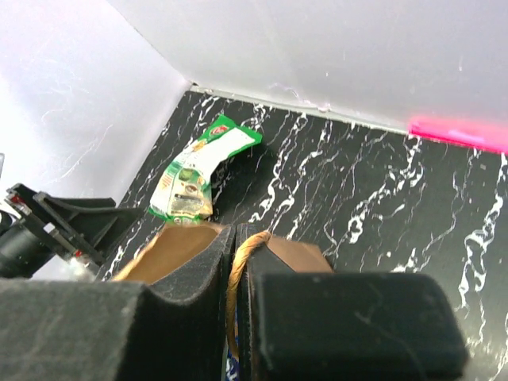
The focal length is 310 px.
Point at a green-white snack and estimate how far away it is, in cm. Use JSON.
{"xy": [180, 200], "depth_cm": 62.0}
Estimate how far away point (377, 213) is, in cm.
48.5
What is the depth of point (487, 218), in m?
0.415
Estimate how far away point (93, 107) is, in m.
0.699
